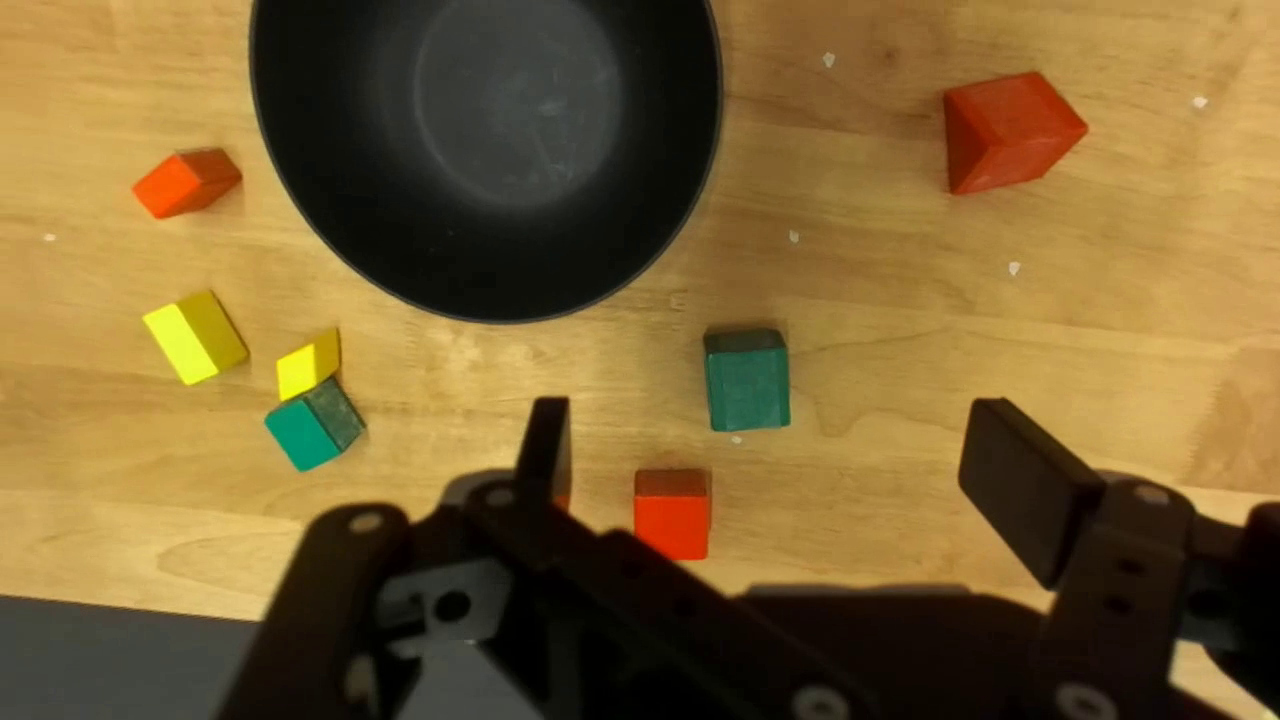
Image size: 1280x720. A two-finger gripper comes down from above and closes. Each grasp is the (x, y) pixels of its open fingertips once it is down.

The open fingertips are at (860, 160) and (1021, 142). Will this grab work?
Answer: No

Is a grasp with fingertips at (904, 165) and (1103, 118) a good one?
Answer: Yes

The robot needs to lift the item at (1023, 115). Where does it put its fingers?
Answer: [[898, 154], [1107, 120]]

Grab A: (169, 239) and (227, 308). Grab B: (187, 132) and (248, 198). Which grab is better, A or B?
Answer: B

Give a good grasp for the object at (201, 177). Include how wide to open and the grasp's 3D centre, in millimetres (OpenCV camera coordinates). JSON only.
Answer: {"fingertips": [[170, 143], [232, 217]], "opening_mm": 39, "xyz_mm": [-200, -83, 333]}

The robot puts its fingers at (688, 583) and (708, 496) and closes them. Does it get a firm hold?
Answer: No

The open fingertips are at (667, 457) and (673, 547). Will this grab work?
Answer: Yes

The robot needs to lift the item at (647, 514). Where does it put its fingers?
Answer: [[597, 486], [743, 511]]

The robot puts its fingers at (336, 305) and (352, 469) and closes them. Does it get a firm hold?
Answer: Yes

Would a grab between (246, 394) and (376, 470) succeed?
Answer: Yes

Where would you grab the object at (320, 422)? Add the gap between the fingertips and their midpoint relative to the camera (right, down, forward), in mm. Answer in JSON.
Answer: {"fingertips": [[269, 399], [363, 384]], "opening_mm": 49, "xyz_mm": [-164, 14, 367]}

